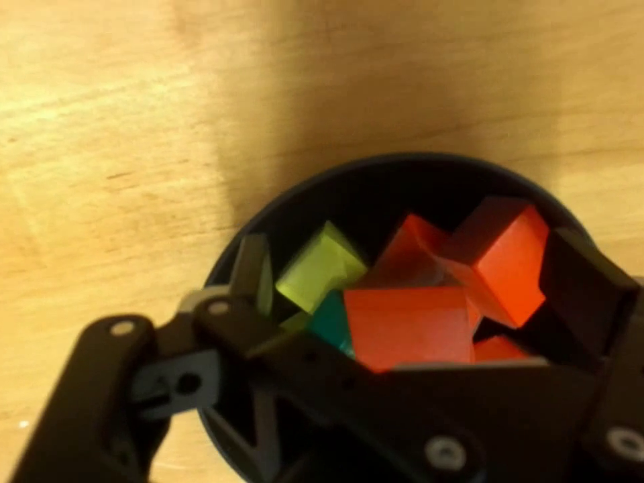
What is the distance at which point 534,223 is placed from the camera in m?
0.18

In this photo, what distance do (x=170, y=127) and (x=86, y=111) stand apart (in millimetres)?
40

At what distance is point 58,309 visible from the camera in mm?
263

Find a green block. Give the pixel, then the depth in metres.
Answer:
[331, 318], 0.205 metres

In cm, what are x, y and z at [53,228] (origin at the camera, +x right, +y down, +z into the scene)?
(-13.5, -0.7, 25.2)

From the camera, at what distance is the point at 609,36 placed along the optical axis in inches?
8.71

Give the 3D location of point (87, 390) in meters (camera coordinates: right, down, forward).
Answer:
(-0.041, 0.026, 0.088)

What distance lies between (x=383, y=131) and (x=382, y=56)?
3.4 centimetres

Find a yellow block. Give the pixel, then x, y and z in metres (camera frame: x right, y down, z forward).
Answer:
[319, 267], at (-0.001, 0.012, 0.215)

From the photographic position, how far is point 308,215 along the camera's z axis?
231 millimetres

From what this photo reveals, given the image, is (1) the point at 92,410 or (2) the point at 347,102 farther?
(2) the point at 347,102

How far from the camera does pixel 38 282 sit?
26.0 cm

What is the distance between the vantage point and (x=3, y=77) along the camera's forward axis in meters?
0.23

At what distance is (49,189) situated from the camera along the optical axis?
0.25 metres

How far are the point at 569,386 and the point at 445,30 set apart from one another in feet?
0.60

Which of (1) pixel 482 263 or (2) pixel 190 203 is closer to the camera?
(1) pixel 482 263

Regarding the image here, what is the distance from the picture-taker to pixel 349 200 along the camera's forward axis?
233mm

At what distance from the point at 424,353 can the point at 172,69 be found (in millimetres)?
171

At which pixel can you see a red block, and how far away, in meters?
(409, 327), 0.185 meters

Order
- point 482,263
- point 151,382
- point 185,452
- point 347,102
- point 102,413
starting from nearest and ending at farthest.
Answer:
point 102,413 → point 151,382 → point 482,263 → point 347,102 → point 185,452
